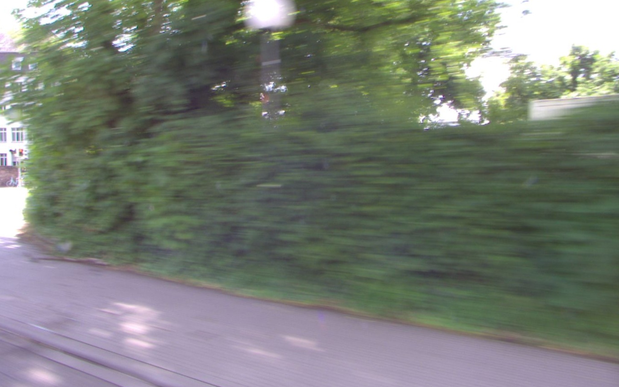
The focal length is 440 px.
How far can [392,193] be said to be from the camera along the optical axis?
4811 millimetres

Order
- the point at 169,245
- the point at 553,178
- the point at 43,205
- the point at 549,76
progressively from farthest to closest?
the point at 549,76
the point at 43,205
the point at 169,245
the point at 553,178

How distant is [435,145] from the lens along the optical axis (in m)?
4.56

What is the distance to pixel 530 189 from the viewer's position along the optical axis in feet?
13.3

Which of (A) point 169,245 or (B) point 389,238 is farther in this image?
(A) point 169,245

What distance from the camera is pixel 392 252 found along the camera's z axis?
4825 mm

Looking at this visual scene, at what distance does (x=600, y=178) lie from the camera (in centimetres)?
385

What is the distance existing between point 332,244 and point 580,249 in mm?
2319

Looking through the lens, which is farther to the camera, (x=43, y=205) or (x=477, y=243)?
(x=43, y=205)

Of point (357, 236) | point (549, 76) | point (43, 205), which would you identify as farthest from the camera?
point (549, 76)

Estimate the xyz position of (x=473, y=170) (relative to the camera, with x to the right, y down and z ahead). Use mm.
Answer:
(1544, -216, 4280)

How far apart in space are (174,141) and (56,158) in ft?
12.2

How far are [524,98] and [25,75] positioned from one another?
3738 cm

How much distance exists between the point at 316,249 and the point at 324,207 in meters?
0.47

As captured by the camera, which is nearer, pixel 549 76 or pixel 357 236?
pixel 357 236

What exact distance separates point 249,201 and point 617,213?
3743 millimetres

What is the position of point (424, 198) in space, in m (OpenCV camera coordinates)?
(1.16, 0.05, 4.57)

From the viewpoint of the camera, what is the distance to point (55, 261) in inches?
294

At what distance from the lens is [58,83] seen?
7220mm

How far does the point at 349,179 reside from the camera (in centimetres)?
496

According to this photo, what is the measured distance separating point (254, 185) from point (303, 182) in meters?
0.75

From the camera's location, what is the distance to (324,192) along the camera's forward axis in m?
5.13

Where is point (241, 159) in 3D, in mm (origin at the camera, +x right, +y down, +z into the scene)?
(-884, -419, 5650)
